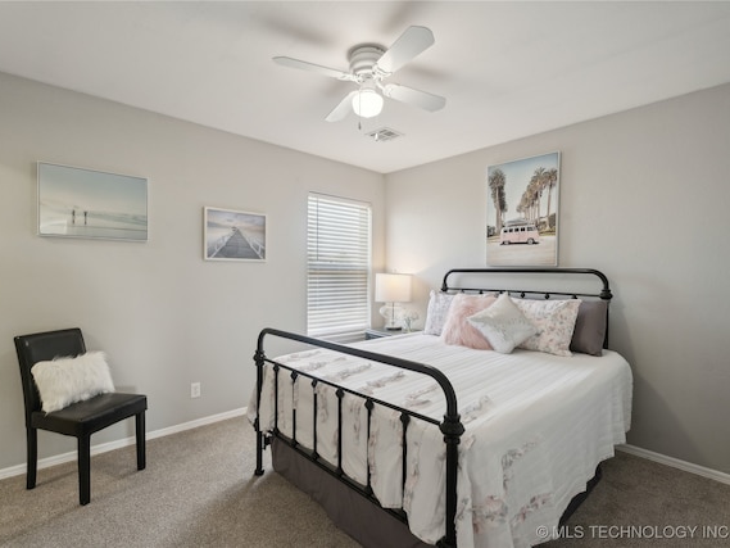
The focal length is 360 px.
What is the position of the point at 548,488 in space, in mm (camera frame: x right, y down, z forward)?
(758, 887, 1515)

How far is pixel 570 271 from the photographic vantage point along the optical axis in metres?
2.94

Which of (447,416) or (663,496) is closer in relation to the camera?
(447,416)

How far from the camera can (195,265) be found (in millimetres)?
3063

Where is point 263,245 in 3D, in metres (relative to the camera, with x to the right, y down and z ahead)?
(-0.97, -0.27, 3.47)

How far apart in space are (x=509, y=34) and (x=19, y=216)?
3122 millimetres

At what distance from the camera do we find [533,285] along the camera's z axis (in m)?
3.25

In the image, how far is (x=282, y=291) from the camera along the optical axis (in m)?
3.63

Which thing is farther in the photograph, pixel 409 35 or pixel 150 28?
pixel 150 28

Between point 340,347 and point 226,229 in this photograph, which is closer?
point 340,347

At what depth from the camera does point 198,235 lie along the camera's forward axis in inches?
121

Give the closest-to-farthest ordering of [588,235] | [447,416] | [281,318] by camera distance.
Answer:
[447,416] → [588,235] → [281,318]

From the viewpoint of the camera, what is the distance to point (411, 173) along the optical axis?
429cm

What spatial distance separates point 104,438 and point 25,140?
209cm

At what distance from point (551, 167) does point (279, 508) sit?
10.6 feet

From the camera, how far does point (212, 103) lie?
8.74 feet

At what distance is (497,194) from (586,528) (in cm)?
260

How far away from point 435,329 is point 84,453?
2671mm

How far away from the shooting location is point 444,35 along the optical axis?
1898 millimetres

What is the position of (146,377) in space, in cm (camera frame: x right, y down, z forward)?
(-170, 81, 281)

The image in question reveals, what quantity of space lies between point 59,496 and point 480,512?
7.82ft

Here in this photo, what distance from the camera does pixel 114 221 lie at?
2.65 metres

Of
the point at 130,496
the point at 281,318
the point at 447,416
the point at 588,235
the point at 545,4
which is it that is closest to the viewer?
the point at 447,416
